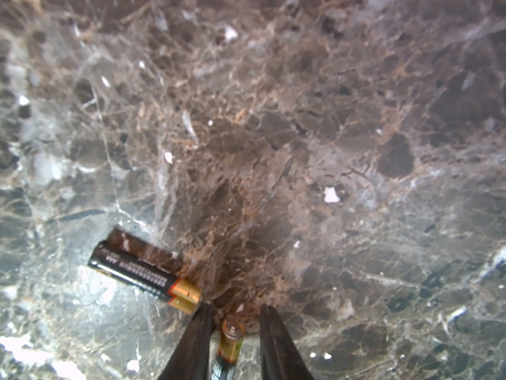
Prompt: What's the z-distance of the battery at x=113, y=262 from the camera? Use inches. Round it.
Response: Approximately 3 in.

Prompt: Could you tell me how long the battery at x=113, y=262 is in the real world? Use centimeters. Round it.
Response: 4 cm, roughly.

